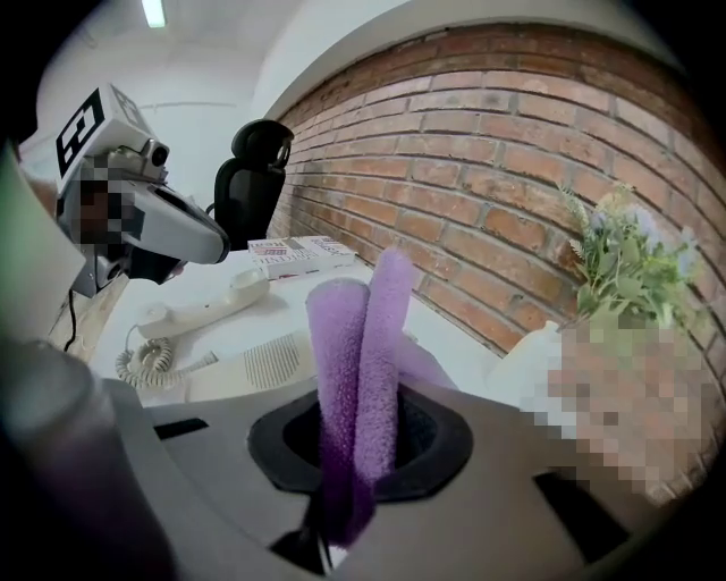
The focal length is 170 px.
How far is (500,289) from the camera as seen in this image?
25.9cm

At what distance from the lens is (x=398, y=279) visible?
0.313 ft

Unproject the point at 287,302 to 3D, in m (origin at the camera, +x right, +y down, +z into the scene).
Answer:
(-0.137, 0.023, 0.286)

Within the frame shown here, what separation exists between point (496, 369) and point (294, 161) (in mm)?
1163

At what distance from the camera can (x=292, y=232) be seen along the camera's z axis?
909mm

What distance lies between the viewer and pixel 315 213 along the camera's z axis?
676 millimetres

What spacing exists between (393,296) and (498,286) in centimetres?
28.2

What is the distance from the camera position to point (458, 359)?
0.826 feet

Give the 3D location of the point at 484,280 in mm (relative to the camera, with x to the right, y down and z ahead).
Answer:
(220, -16, 278)

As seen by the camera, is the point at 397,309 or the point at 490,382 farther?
the point at 490,382

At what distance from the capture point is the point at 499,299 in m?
0.263

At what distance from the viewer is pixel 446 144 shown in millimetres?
266

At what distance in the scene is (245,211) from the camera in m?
0.538

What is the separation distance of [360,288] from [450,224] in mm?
304

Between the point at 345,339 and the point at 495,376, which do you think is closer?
the point at 345,339

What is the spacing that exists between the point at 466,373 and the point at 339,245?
1.445ft

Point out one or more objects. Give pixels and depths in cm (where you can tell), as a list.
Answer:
- coiled cord (149, 364)
- handset (209, 301): 20.5 cm

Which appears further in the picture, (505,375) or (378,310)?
(505,375)
